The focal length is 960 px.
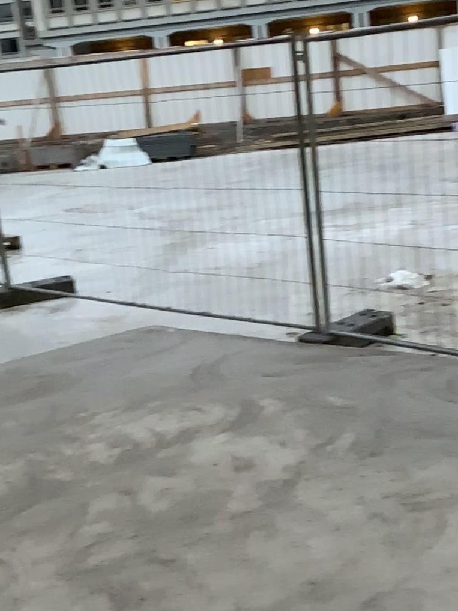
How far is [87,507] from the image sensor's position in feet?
12.2

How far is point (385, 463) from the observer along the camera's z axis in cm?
376

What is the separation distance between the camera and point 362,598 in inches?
108

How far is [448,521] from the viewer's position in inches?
124

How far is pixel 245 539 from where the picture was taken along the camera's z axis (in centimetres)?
324

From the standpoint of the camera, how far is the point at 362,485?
3.56 meters

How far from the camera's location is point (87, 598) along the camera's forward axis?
9.76 ft

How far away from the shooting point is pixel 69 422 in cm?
487

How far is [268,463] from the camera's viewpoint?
394 cm
